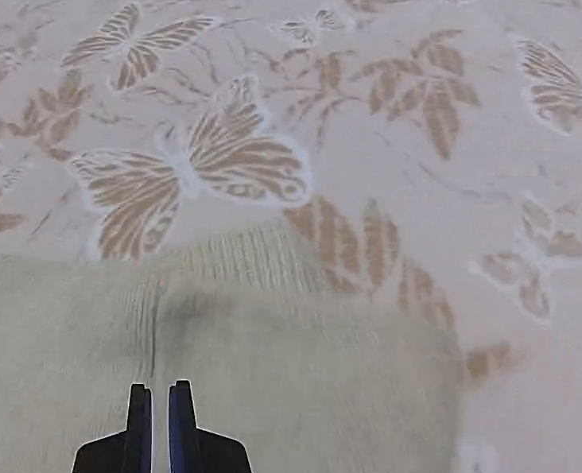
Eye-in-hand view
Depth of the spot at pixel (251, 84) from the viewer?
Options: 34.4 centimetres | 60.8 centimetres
34.4 centimetres

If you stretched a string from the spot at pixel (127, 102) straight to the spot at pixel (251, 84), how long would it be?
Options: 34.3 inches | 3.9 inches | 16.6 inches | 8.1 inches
3.9 inches

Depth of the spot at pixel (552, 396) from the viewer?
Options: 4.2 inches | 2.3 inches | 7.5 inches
7.5 inches

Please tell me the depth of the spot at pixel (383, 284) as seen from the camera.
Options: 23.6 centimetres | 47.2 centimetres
23.6 centimetres

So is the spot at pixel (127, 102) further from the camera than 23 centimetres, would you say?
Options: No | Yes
Yes

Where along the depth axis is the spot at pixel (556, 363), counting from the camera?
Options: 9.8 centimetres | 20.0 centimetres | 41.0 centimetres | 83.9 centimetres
20.0 centimetres

